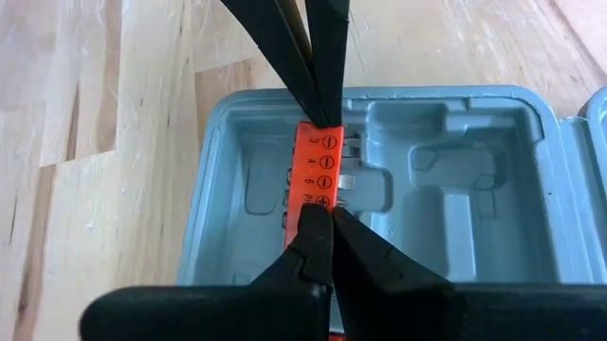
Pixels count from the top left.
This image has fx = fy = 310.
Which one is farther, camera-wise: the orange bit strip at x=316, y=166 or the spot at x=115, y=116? The spot at x=115, y=116
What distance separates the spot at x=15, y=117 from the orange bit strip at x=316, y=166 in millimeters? 145 millimeters
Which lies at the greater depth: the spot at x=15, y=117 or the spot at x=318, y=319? The spot at x=15, y=117
